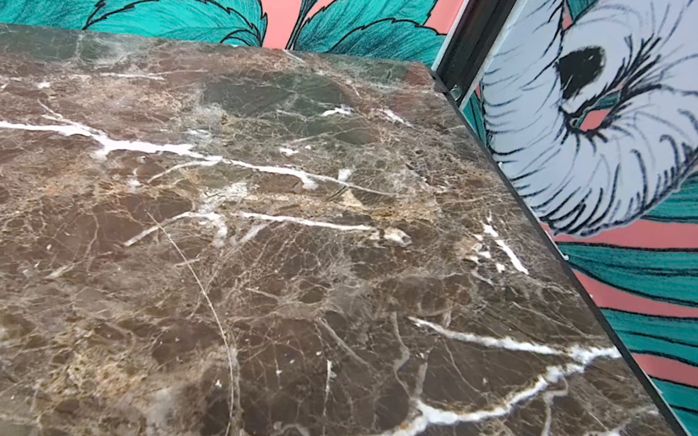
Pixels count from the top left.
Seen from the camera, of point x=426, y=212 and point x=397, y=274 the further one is point x=426, y=212.
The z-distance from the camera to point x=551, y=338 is 9 inches.
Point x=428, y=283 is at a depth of 9 inches.
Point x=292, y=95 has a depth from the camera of 13 inches.
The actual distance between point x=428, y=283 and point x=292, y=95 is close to 7 inches.
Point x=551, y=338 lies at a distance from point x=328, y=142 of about 7 inches.
